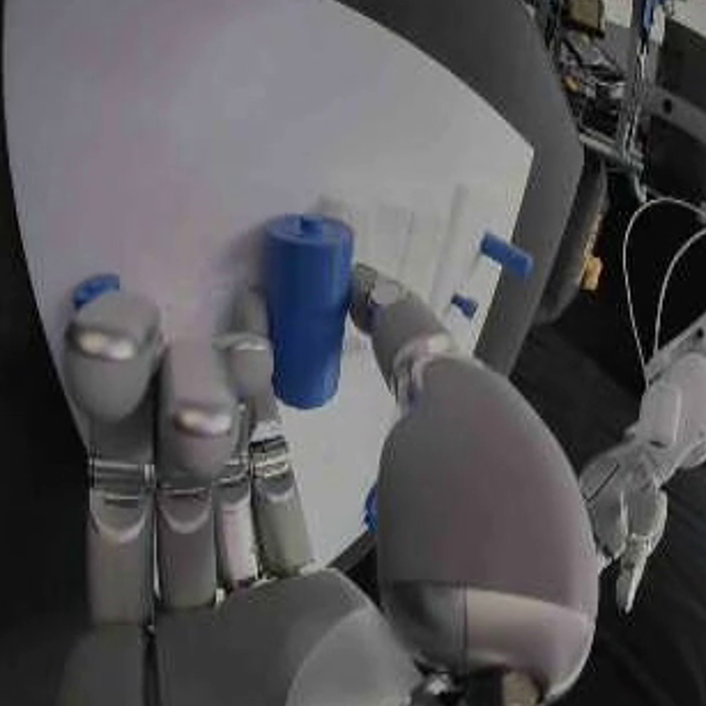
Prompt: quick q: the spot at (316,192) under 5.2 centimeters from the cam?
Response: no

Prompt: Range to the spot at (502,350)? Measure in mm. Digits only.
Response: 509

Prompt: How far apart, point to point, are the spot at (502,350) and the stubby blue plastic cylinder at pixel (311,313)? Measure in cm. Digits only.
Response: 48.6

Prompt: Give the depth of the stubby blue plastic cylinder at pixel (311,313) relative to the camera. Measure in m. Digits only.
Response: 0.109

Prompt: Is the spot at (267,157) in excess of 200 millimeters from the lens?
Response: no

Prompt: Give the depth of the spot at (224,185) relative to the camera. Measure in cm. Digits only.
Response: 9.2

